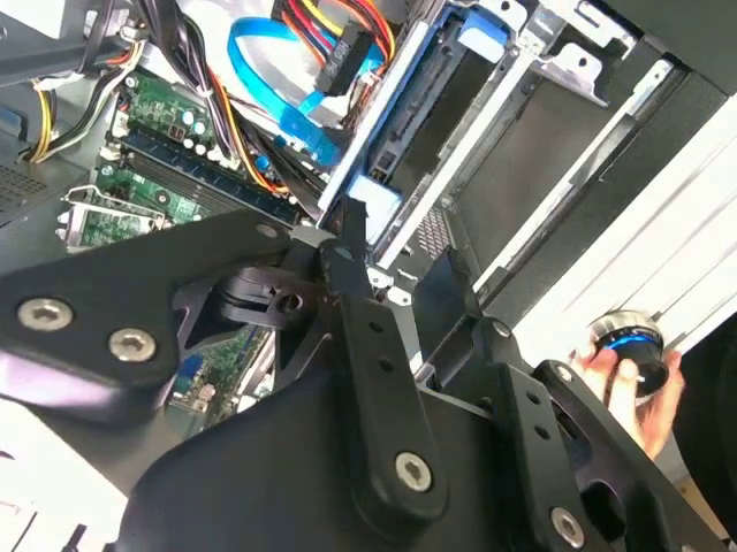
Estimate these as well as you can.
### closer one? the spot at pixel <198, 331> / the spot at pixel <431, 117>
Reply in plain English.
The spot at pixel <198, 331> is closer.

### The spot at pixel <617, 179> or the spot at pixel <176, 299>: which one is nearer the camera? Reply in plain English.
The spot at pixel <176, 299> is closer.

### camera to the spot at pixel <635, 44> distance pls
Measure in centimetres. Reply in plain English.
15.4 cm.

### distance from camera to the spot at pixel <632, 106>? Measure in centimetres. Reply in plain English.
16.4 cm from the camera.

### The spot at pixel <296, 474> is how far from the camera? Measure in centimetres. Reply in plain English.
Estimated at 6.2 cm.

